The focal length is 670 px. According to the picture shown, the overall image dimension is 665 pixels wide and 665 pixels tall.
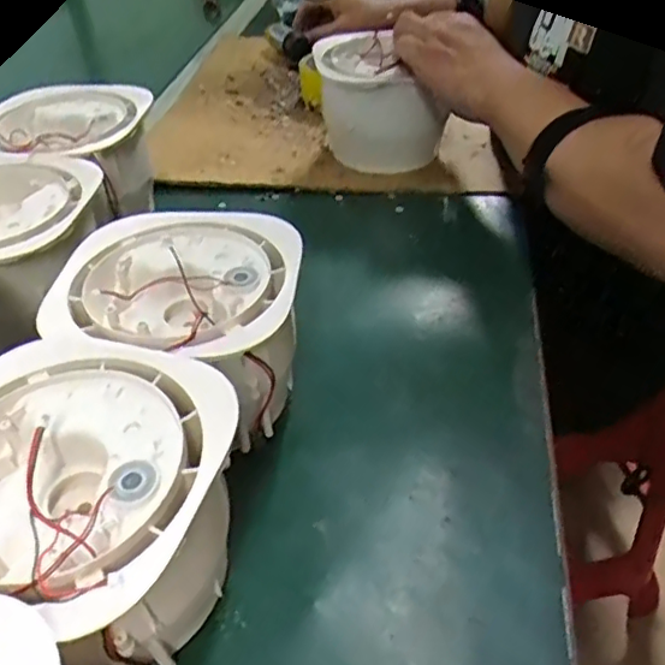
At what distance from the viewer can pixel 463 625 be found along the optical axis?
0.332 metres

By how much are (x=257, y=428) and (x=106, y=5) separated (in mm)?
1605

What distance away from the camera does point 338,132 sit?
2.311ft

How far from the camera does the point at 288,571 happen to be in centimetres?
35.5

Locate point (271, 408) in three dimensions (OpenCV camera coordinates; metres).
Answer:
(-0.038, 0.047, 0.420)

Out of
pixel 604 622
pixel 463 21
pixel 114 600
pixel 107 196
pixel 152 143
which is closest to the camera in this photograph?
pixel 114 600

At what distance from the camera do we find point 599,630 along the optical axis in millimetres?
1011

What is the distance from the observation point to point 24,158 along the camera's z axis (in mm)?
519

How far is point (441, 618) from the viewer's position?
33.3 centimetres

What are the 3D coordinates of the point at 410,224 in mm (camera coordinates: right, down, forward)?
(74, -103, 641)

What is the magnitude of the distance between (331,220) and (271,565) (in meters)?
0.377

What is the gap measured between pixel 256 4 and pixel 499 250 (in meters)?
0.868

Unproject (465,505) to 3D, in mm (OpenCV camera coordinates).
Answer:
(75, 98, 381)

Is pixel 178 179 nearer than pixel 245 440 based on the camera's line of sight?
No

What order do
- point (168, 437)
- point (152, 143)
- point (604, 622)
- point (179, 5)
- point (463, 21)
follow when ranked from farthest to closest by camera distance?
point (179, 5), point (604, 622), point (152, 143), point (463, 21), point (168, 437)

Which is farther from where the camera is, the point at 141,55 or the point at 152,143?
the point at 141,55

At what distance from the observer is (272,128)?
0.786 m

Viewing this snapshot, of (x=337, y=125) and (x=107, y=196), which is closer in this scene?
(x=107, y=196)

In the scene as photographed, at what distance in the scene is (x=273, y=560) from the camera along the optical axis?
35.9cm

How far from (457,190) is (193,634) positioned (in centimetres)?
48.9

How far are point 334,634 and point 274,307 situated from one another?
16.8 cm

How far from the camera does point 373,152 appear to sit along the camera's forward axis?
705 millimetres

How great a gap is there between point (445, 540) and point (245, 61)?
2.776ft
